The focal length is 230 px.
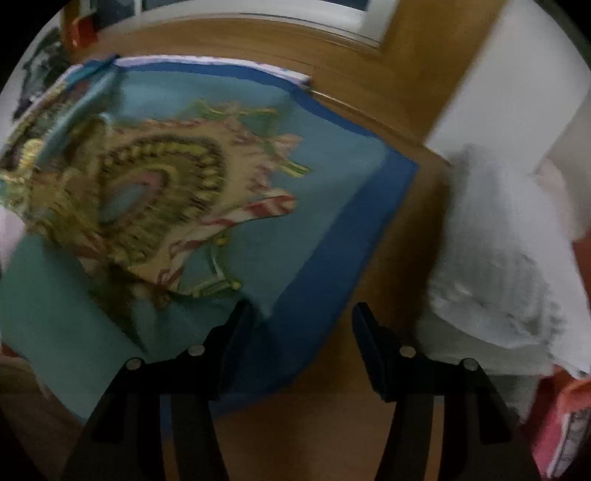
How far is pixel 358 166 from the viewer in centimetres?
17.9

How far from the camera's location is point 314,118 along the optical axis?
0.644ft

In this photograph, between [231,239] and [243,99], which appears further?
[243,99]

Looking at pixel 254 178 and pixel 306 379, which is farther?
pixel 254 178

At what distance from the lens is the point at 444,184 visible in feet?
0.647

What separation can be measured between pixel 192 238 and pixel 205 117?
0.125m

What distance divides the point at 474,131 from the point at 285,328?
257 millimetres

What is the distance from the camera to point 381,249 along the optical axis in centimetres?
15.2

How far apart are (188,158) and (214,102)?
83mm

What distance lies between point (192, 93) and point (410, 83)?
0.756ft

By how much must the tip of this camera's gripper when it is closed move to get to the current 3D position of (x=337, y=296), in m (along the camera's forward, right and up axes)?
(0.004, 0.022, 0.007)

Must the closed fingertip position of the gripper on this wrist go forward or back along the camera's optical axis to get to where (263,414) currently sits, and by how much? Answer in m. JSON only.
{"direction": "back", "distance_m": 0.030}

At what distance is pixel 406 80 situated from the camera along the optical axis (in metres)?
0.166

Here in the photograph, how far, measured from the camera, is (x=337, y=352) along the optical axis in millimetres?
120

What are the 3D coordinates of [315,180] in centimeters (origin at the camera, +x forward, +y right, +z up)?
(16.4, 1.3, 5.0)

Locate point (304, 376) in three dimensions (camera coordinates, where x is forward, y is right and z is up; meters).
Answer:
(0.112, 0.003, -0.071)

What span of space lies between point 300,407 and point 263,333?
0.048 m

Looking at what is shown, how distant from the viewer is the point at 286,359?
115 millimetres

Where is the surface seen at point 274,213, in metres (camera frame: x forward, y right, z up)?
(0.148, -0.016, 0.023)

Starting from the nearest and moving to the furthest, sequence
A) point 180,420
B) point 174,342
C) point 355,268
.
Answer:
point 180,420, point 174,342, point 355,268

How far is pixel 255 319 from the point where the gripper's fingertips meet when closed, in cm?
2.7

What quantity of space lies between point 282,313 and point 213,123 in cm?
17.0

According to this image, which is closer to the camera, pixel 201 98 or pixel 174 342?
pixel 174 342

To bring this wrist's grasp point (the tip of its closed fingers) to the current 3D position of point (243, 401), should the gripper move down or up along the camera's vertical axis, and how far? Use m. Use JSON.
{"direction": "down", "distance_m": 0.047}

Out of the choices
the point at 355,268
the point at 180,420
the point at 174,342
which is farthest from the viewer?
the point at 355,268

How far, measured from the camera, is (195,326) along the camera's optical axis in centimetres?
11.1

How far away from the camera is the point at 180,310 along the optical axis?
0.372ft
